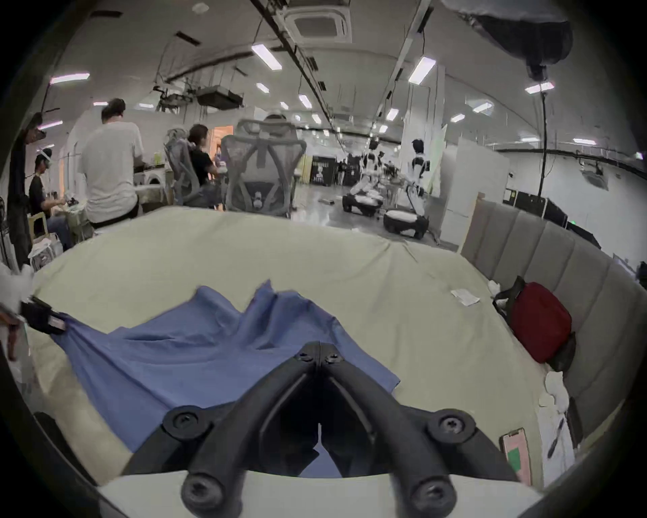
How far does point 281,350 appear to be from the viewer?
28.3cm

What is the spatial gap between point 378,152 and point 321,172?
11.065 feet

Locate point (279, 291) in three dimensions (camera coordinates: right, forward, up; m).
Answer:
(-0.103, 0.441, -0.077)

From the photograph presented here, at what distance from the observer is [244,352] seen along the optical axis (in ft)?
0.873

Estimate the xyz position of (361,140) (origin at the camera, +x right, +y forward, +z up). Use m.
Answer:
(1.410, 6.233, 4.455)

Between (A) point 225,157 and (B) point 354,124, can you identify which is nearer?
(A) point 225,157

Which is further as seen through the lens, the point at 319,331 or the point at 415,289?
the point at 415,289

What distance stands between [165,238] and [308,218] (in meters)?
2.560

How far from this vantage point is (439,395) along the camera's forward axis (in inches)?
9.05

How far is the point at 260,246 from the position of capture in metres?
0.650

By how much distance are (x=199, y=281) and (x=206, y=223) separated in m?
0.522

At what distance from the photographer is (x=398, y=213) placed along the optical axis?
2732 mm

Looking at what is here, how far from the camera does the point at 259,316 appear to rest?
322 millimetres

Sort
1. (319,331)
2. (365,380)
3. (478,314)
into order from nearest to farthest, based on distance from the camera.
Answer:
(365,380)
(319,331)
(478,314)

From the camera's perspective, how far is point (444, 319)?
0.410 m

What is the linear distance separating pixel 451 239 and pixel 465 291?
8.695 ft

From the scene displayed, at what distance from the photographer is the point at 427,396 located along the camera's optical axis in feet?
0.754

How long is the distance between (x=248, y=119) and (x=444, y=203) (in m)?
2.938

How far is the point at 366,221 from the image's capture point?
3.279 metres

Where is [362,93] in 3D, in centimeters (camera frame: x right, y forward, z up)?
(146.4, 540.3, 628.1)

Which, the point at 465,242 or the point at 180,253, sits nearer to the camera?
the point at 180,253

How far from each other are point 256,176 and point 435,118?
19.312 ft

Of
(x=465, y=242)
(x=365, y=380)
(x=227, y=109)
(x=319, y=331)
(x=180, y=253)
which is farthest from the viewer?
(x=227, y=109)
